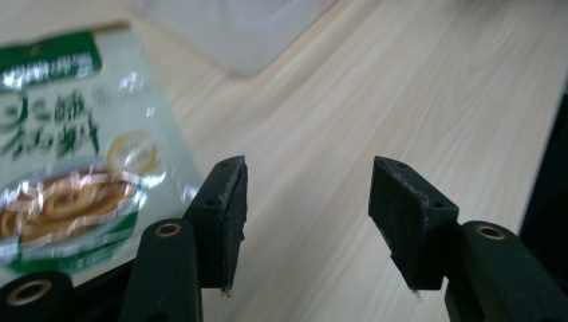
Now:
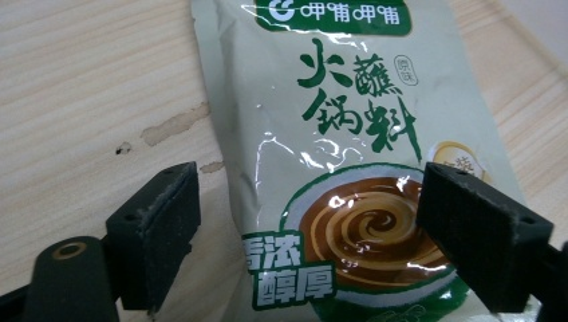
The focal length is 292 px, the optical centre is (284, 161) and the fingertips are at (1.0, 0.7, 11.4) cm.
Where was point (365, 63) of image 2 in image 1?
[65, 99]
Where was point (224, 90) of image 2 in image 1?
out of view
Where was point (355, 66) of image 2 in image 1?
[56, 103]
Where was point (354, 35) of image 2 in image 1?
[56, 82]
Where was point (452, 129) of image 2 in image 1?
[133, 125]
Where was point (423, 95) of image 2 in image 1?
[113, 107]
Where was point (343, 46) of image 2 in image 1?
[47, 92]
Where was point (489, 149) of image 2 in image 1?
[165, 130]
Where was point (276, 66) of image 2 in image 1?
out of view
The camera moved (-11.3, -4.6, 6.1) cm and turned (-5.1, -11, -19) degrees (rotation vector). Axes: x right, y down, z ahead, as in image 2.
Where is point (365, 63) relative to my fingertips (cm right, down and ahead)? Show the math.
Same point in image 1: (65, 99)
Lens distortion: small
Corrected for the turn = (65, 99) rotated by (5.1, 11, 19) degrees = (169, 25)
Disparity in x = 169 - 365 = -196 px
Pixels from centre = 169 - 284 = -115 px
Depth = (focal length * move right - pixels from centre * move ahead) / disparity = (292 * (-11.3) - (-115) * 6.1) / (-196) = (-3299.6 - (-701.5)) / (-196) = -2598.1 / (-196) = 13.3 cm
Right of the camera = (x - centre x) * depth / focal length = (365 - 284) * 13.3 / 292 = 3.7 cm
Down from the camera = (y - centre y) * depth / focal length = (63 - 161) * 13.3 / 292 = -4.5 cm
Offset = (right, down, depth) - fingertips = (3.7, -4.5, 13.3) - (1.0, 0.7, 11.4) = (2.7, -5.2, 1.9) cm
Between the fingers? no
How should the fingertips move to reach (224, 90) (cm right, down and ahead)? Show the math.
Same point in image 1: out of view, so can't triangulate
Depth ~ 11.9 cm
Right of the camera = (x - centre x) * depth / focal length = (224 - 284) * 11.9 / 292 = -2.4 cm
Down from the camera = (y - centre y) * depth / focal length = (90 - 161) * 11.9 / 292 = -2.9 cm
Offset = (right, down, depth) - fingertips = (-2.4, -2.9, 11.9) - (1.0, 0.7, 11.4) = (-3.4, -3.6, 0.5) cm
Between the fingers? no
